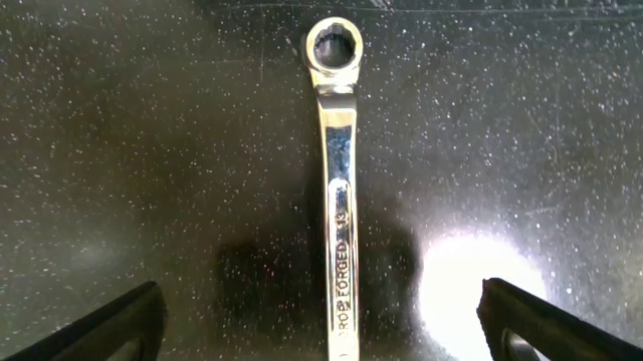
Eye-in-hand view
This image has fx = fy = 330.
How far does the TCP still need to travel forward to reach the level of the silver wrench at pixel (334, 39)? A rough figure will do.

Roughly 3 inches.

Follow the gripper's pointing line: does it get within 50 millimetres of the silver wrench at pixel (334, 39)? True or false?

false

